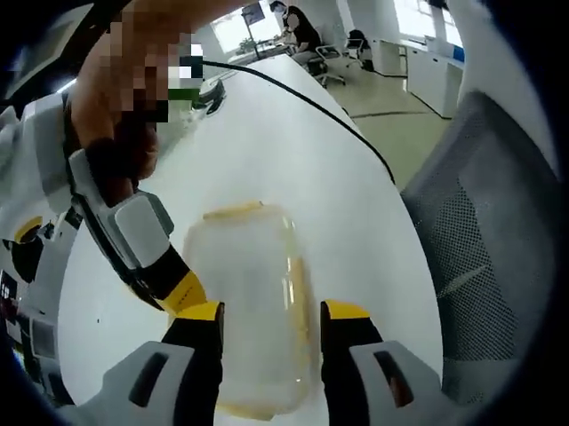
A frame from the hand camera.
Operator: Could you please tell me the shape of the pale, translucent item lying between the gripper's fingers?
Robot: A rectangle with rounded corners
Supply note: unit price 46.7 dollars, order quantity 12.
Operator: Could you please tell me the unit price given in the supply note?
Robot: 46.7 dollars
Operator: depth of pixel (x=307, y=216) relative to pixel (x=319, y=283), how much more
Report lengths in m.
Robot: 0.051
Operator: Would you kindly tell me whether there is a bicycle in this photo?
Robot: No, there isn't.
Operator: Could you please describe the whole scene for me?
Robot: This is a wide-angle view of a bright indoor workspace, with black and grey gripper fingers with yellow tips over a white tabletop. A mesh chair is on the right and a dark cable runs across the table. In the background, a person in dark clothing is sitting near a desk, with bright windows behind.
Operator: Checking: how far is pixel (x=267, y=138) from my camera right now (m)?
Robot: 0.367
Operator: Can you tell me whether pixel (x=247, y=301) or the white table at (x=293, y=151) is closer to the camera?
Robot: pixel (x=247, y=301)
